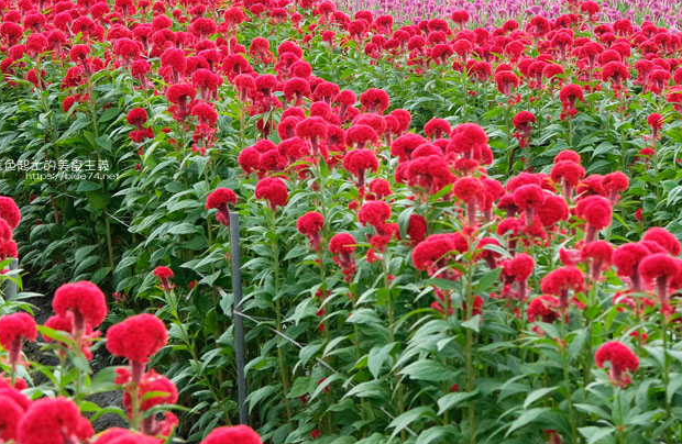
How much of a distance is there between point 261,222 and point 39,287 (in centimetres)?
301

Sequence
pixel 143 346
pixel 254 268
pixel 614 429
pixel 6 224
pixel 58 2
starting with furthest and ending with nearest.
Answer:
pixel 58 2 > pixel 254 268 > pixel 6 224 > pixel 614 429 > pixel 143 346

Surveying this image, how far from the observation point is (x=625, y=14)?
10679 millimetres

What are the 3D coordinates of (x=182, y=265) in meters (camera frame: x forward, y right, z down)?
(5.02, -0.73, 0.20)

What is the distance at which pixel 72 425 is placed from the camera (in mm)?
1936

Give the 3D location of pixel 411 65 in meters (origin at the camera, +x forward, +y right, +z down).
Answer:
(6.47, 0.42, -0.93)

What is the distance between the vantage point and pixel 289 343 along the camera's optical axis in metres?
4.64

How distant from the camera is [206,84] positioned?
201 inches

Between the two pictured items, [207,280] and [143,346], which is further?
[207,280]

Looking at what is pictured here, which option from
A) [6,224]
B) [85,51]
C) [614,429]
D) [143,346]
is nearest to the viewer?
[143,346]

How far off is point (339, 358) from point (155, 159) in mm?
1816

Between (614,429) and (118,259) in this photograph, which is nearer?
(614,429)

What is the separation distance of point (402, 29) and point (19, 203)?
2.79 meters

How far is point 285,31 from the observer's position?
765 cm

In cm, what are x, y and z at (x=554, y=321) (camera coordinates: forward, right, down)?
(307, 59, 27)

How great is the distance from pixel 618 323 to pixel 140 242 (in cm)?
346

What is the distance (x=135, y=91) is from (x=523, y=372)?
3533mm

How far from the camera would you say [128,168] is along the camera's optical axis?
19.2 feet

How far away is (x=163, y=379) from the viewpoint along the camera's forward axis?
244cm

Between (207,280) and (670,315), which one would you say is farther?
(207,280)

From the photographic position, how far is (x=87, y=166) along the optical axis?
618 centimetres

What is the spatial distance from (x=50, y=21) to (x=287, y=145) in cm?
390

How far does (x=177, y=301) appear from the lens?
17.1 feet
